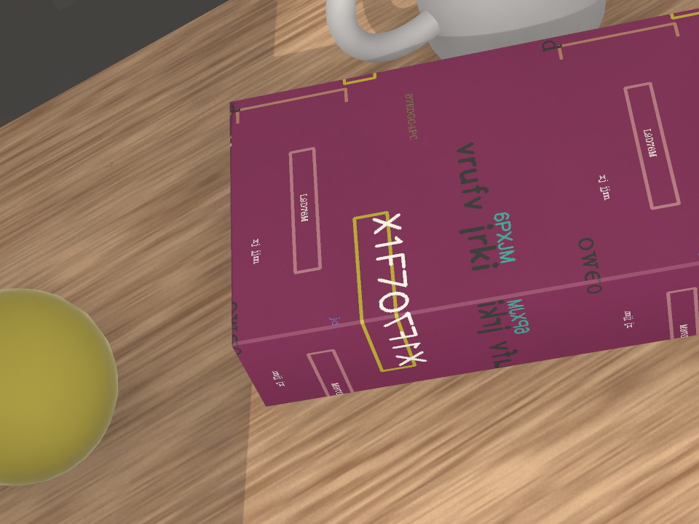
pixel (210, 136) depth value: 53 centimetres
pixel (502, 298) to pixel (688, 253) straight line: 5 centimetres
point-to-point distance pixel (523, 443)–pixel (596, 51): 13 centimetres
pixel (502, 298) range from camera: 42 centimetres
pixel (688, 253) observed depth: 41 centimetres
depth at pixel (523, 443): 43 centimetres
